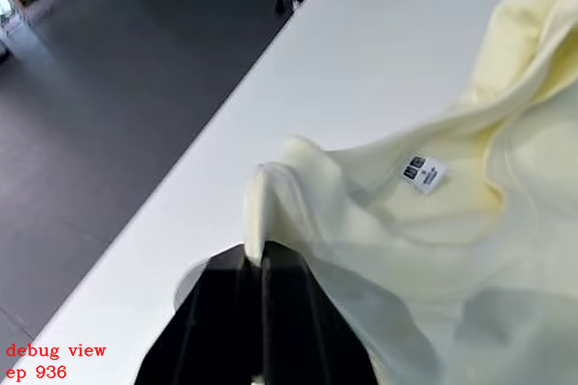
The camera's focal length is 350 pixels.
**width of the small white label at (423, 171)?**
A grasp on the small white label at (423, 171) requires a jaw opening of about 21 mm.

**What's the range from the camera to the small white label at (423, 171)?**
The small white label at (423, 171) lies at roughly 199 mm from the camera.

